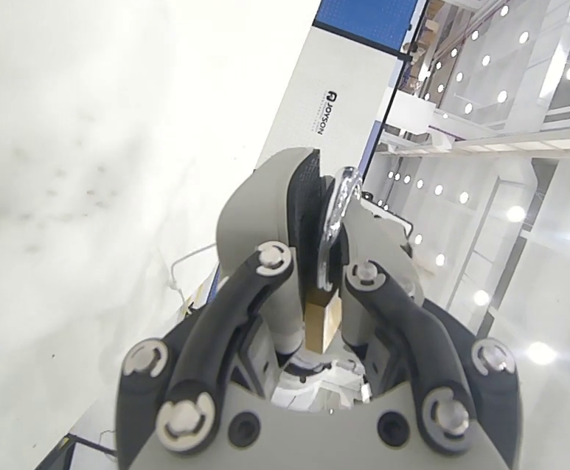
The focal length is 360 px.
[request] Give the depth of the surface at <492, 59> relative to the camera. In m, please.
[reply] 5.138 m
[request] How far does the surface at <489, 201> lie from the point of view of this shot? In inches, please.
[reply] 207.8 in
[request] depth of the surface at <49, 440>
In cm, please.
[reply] 32.5 cm
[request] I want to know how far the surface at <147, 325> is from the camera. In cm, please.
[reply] 46.3 cm
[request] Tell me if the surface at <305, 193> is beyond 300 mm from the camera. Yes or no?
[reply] No
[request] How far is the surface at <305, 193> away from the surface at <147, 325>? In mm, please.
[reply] 404 mm
